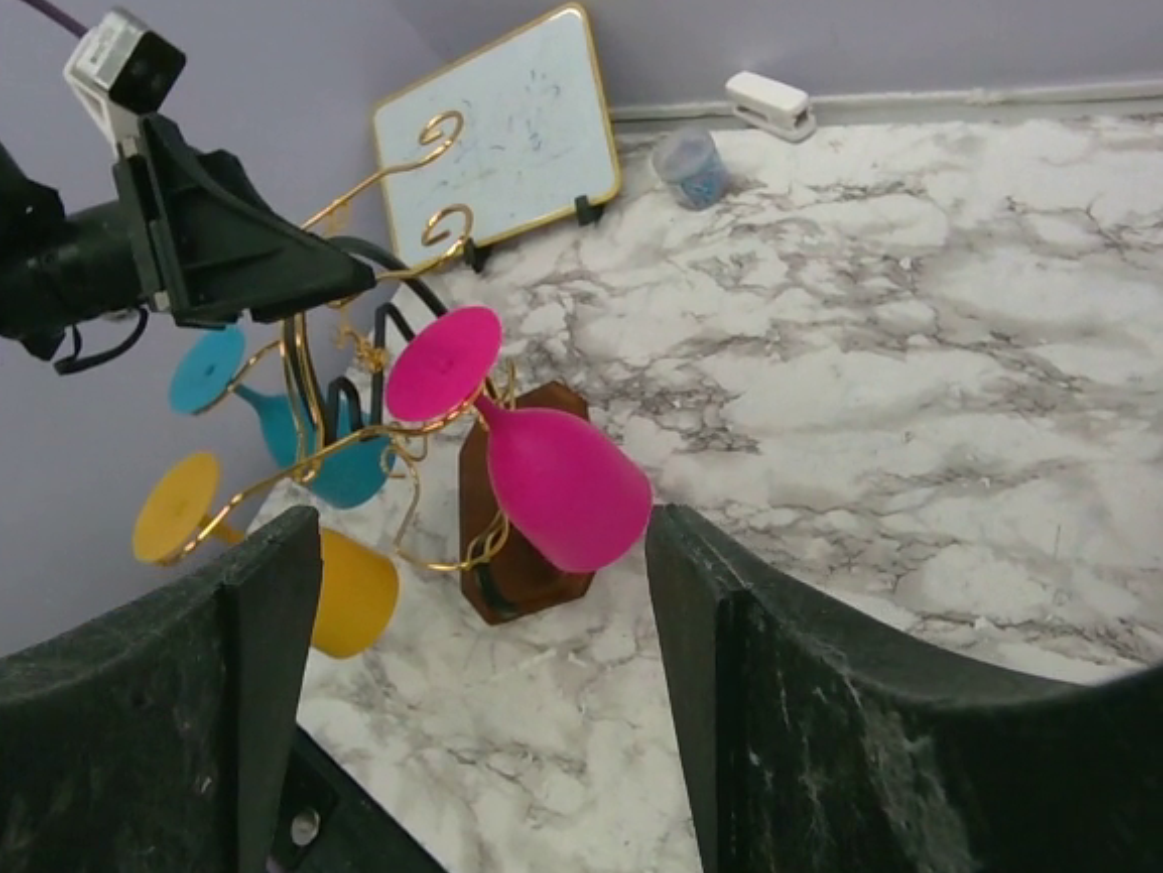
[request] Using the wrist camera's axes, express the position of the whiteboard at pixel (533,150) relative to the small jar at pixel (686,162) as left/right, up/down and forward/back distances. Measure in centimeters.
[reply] Left by 14.1 centimetres, up by 5.0 centimetres, forward by 11.6 centimetres.
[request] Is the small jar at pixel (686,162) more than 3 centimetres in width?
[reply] Yes.
